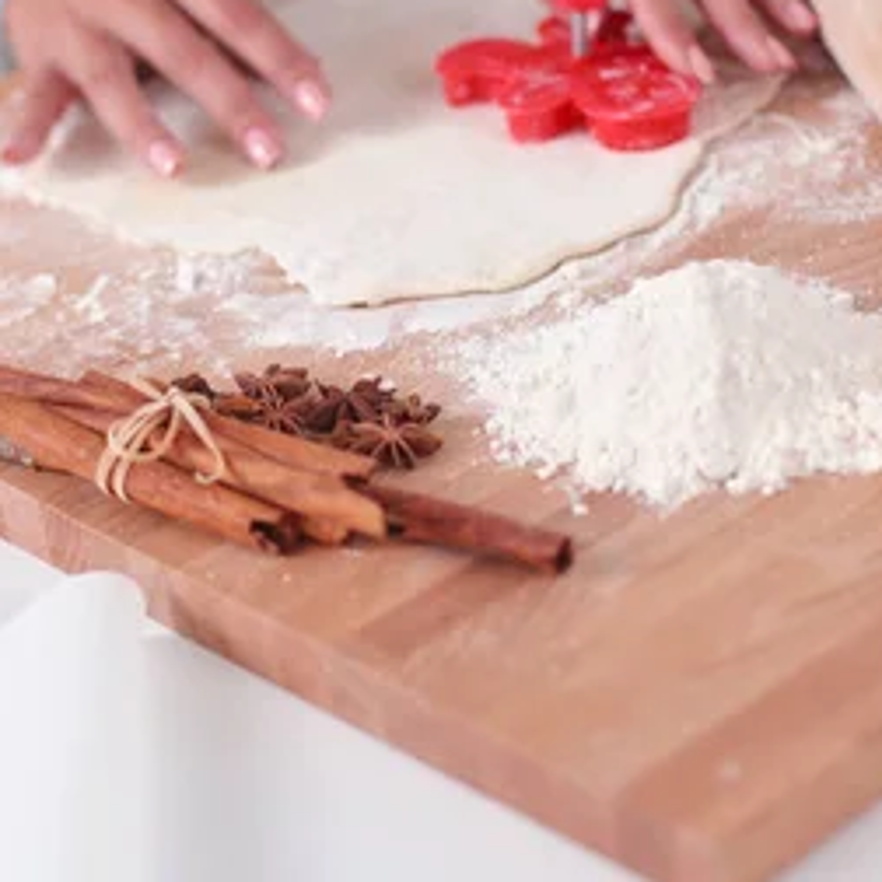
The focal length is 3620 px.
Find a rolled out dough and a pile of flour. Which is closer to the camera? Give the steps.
Rolled out dough: pixel (386, 155), depth ≈ 128.6 cm
Pile of flour: pixel (715, 386), depth ≈ 105.0 cm
Compare the depths: 105.0 < 128.6
Closer to the camera: pile of flour
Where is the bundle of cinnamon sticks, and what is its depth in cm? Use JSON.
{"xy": [239, 474], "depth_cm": 105.8}
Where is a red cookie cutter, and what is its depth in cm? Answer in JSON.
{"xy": [575, 78], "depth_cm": 129.5}
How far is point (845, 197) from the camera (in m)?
1.199
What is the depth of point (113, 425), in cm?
108.5
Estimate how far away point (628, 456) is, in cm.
105.4
